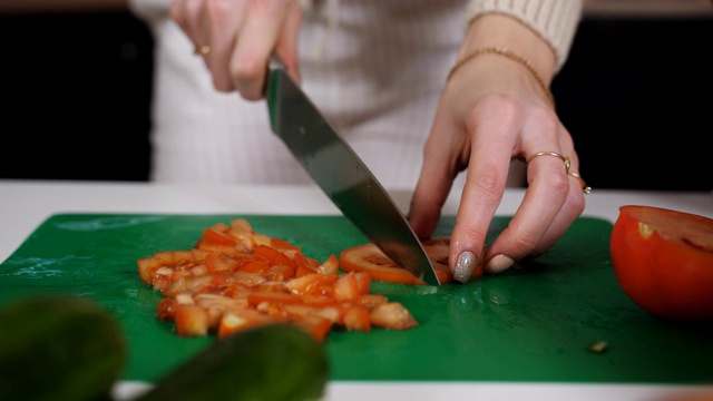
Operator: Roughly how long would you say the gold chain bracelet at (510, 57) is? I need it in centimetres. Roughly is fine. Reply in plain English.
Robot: The overall length of the gold chain bracelet at (510, 57) works out to 6 centimetres.
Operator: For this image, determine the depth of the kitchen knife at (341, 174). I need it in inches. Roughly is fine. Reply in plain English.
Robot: In this image, the depth of the kitchen knife at (341, 174) is roughly 30 inches.
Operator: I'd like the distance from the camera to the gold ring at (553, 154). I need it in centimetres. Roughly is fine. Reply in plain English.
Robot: Seen from the camera, the gold ring at (553, 154) lies at a depth of 75 centimetres.
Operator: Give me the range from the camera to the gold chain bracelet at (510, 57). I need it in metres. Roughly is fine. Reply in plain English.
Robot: The distance from the camera to the gold chain bracelet at (510, 57) is 0.82 metres.
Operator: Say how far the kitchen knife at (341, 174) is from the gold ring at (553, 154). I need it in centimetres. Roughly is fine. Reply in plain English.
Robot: The Euclidean distance from the kitchen knife at (341, 174) to the gold ring at (553, 154) measures 12 centimetres.
